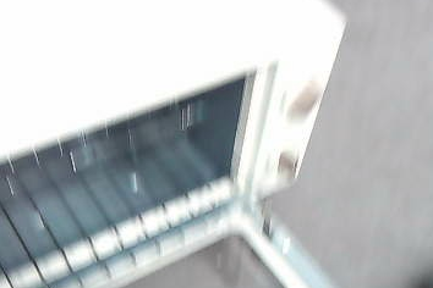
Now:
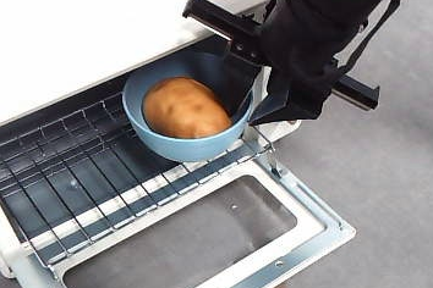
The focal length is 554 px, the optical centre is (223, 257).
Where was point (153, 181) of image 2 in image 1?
[132, 232]
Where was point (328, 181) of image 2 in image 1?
[321, 241]
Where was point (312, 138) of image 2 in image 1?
[306, 191]
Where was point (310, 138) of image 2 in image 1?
[304, 191]
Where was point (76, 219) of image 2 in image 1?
[41, 273]
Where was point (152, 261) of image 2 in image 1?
out of view
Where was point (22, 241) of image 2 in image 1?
out of view
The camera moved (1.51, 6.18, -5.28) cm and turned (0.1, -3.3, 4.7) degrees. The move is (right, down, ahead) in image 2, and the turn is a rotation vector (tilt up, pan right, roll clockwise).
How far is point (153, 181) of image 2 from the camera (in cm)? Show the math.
Match in image 1: (132, 232)
Lens distortion: small
With the camera's turn undone = (132, 232) rotated by (-0.1, 3.3, -4.7) degrees = (163, 239)
Parallax in y = 239 − 181 = 58 px
Pixels from centre = 239 − 257 = -18 px
Depth = (focal length × move down − pixels from centre × move ahead) ÷ parallax = (554 × 6.18 − (-18) × (-5.28)) ÷ 58 = (3423.72 − 95.04) ÷ 58 = 3328.68 ÷ 58 = 57.4 cm
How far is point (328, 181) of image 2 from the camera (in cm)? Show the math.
Match in image 1: (321, 241)
Lens distortion: small
With the camera's turn undone = (321, 241) rotated by (-0.1, 3.3, -4.7) degrees = (353, 232)
Parallax in y = 232 − 181 = 51 px
Pixels from centre = 232 − 257 = -25 px
Depth = (focal length × move down − pixels from centre × move ahead) ÷ parallax = (554 × 6.18 − (-25) × (-5.28)) ÷ 51 = (3423.72 − 132) ÷ 51 = 3291.72 ÷ 51 = 64.5 cm
